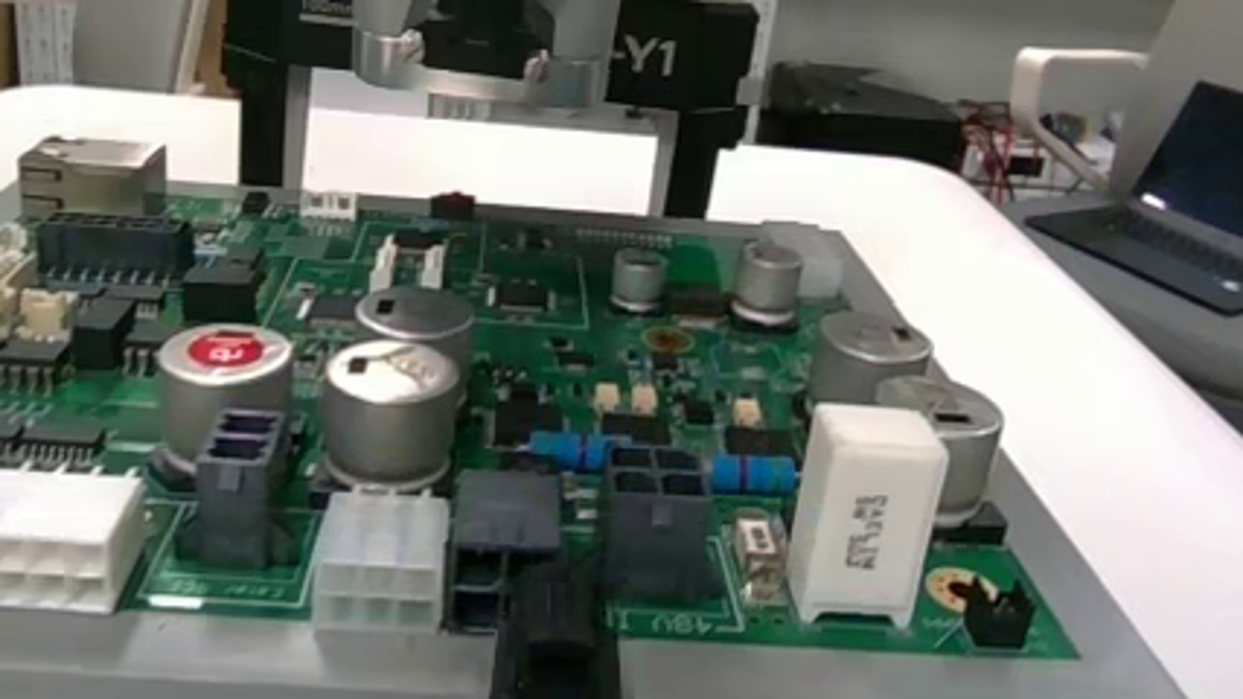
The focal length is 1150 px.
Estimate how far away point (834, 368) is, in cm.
18.0
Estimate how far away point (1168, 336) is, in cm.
133.2
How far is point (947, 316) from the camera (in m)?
0.62
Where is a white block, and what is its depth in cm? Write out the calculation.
Location: (866, 505)
Endpoints: (848, 614), (886, 408)
Size in the image = sqrt((886 - 848)^2 + (614 - 408)^2) = 209 px
Actual size ≈ 2.5 cm
Depth = focal length * actual size / size in the image = 1150 * 2.5 / 209 = 13.8 cm
